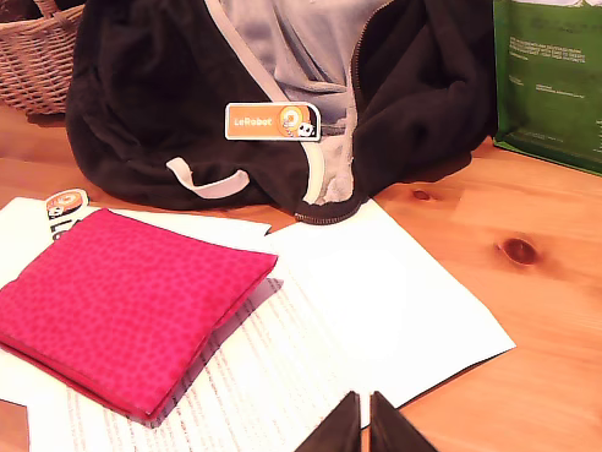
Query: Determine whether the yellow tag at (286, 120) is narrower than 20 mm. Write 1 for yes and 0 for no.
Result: 0
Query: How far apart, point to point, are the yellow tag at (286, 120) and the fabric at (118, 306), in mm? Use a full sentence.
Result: Taking depth into account, the yellow tag at (286, 120) and the fabric at (118, 306) are 256 mm apart.
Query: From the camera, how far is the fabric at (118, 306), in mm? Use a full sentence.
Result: The distance between the lens and the fabric at (118, 306) is 382 mm.
